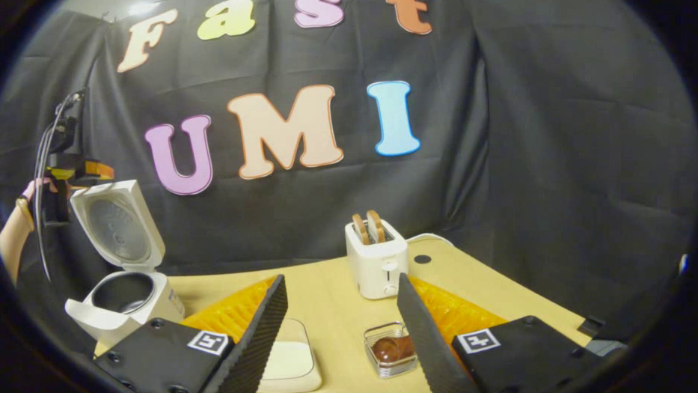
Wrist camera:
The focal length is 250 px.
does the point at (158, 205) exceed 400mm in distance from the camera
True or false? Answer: True.
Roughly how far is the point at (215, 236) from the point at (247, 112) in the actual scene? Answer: I'd say 514mm.
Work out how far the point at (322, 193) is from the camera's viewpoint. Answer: Its depth is about 824mm.
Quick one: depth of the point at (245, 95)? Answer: Roughly 671mm.
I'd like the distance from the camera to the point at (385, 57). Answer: Looks like 744mm.
